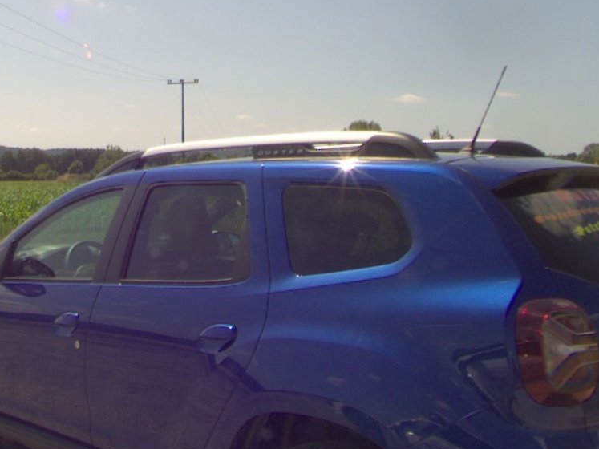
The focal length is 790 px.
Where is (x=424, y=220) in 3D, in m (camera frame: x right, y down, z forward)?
(0.36, -0.02, 2.54)

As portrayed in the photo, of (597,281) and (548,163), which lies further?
(548,163)

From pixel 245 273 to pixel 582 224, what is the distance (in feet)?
3.52

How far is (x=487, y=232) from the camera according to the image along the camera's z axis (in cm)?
244

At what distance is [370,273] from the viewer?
261cm

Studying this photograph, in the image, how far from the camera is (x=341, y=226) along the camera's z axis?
2788mm

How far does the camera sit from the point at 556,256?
235cm

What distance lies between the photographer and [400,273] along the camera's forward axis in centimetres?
252

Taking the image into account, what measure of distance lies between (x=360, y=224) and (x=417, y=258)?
0.25 meters

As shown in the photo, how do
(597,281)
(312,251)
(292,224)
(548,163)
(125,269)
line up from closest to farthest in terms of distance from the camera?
(597,281)
(312,251)
(292,224)
(548,163)
(125,269)

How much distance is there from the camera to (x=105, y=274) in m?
3.24

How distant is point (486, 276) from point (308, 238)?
27.4 inches

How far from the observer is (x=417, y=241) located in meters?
2.53

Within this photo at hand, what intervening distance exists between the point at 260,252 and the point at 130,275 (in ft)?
2.48

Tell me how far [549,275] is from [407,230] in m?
0.39

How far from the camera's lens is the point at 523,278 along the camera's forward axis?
2.37 m

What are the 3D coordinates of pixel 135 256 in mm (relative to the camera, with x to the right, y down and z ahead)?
(-696, 133, 3312)

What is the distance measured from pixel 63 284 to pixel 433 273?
69.3 inches

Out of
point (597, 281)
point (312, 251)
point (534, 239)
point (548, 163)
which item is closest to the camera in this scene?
point (597, 281)

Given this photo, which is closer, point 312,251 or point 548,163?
point 312,251

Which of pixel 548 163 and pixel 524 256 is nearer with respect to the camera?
pixel 524 256

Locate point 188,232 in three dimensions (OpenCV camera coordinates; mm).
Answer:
(-688, 49, 4867)

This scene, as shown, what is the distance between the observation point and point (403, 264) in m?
2.51
